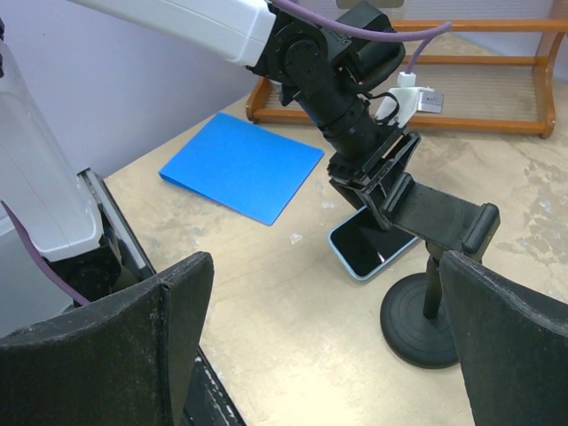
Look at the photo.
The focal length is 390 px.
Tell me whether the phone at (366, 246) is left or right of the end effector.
Right
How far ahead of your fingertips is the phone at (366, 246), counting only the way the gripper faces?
20.4 centimeters
